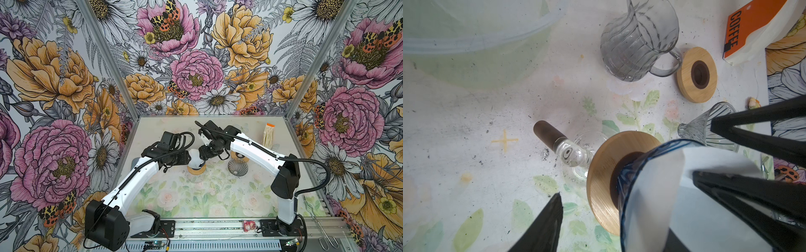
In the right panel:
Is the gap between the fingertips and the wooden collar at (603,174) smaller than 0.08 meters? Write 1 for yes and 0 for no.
1

